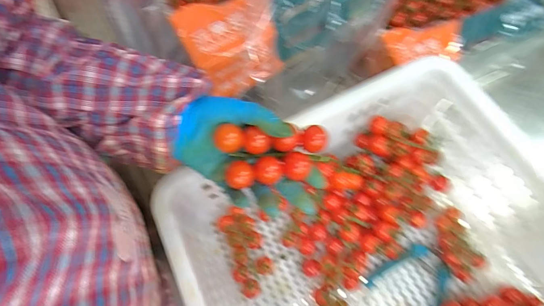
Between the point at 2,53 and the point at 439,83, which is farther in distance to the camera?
the point at 439,83

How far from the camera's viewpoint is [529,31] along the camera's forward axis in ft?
1.653

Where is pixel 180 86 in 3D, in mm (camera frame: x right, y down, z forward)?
(-82, -59, 279)

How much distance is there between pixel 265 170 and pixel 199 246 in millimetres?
176

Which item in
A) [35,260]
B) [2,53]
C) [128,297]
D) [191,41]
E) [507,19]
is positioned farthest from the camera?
[507,19]

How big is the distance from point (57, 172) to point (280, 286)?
34.8 centimetres

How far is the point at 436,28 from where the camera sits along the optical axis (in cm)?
49.8

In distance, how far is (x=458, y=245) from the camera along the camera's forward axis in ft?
1.431

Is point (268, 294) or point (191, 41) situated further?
point (268, 294)

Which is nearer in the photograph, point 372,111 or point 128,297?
point 128,297

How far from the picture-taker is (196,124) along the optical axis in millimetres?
278

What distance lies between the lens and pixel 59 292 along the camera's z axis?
0.157 meters

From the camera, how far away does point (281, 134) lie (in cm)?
26.6

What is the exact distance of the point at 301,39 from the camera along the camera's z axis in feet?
1.313

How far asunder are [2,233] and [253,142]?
0.180 meters

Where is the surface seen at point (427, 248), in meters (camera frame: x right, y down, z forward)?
(0.226, 0.138, 0.452)

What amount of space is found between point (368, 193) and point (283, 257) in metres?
0.155

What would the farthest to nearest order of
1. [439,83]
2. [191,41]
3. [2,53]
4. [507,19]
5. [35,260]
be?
[507,19]
[439,83]
[191,41]
[2,53]
[35,260]

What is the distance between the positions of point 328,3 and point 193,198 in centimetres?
28.1

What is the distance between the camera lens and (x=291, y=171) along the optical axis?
0.284 meters

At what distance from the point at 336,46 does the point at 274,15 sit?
0.140m

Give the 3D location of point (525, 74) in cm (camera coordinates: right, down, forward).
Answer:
(46.0, -14.3, 56.7)

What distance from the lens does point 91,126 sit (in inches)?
10.71
